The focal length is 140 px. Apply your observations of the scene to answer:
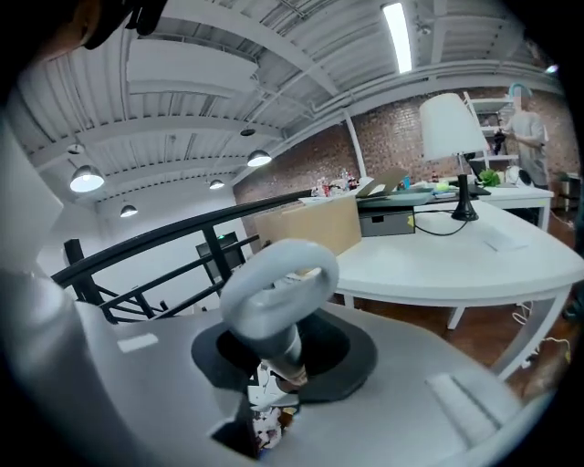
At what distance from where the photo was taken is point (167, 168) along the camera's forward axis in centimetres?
288.5

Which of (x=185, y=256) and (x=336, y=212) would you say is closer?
(x=336, y=212)

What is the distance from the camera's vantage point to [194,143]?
2711mm

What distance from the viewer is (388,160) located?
216.4 cm

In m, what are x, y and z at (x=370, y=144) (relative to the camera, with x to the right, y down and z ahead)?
(1.628, -1.716, 2.275)

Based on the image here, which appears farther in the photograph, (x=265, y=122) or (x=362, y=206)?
(x=265, y=122)

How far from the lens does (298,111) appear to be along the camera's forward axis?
7.529 feet

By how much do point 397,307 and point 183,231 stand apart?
1475mm

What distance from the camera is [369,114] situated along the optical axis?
2041 mm

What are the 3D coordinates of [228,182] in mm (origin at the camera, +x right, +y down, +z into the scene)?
(-2840, -2207, 5988)

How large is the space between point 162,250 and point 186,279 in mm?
1426

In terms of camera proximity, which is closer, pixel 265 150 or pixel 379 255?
pixel 379 255

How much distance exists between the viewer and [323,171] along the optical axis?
316.7 cm

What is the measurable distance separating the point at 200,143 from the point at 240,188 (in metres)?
3.047

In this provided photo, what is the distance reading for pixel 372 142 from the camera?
2232 millimetres

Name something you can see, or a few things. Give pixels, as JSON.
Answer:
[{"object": "grey loop handle", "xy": [273, 283]}]

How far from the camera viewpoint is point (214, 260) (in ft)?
2.368

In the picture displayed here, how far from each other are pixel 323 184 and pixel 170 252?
570.8 cm
